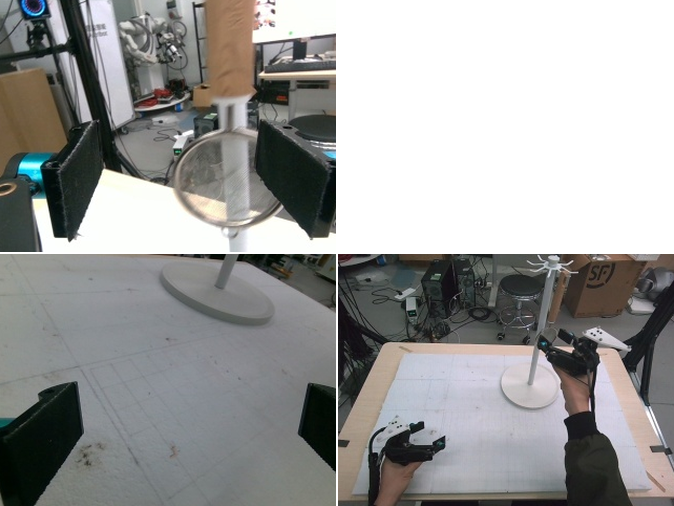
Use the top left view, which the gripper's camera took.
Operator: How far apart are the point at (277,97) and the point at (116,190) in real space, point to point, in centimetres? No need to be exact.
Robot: Approximately 254 centimetres.
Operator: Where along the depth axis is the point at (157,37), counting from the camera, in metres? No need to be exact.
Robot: Maybe 3.05 metres.
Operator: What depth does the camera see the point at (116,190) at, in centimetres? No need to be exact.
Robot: I'd say 56 centimetres.
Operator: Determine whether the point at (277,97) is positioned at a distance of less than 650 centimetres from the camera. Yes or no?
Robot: yes
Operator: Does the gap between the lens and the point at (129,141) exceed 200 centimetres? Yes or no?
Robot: yes
